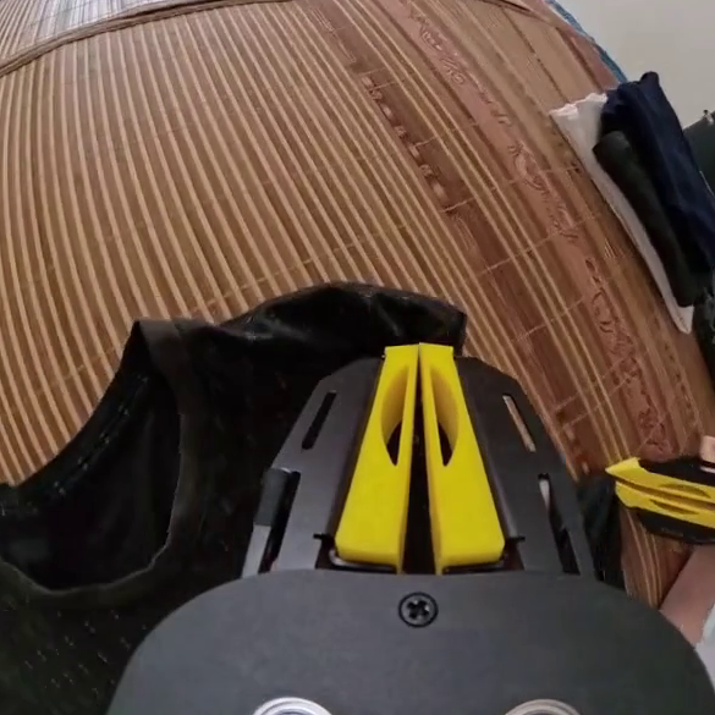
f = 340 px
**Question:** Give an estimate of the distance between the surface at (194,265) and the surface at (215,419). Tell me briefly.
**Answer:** It comes to 9.2 cm.

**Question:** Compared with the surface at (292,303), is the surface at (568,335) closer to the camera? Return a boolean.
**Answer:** False

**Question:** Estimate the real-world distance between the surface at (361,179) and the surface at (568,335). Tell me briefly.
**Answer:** Roughly 21.8 cm.

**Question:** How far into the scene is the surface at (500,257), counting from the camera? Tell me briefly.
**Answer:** It's about 26.3 cm away.

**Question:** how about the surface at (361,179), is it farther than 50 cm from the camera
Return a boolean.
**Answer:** False

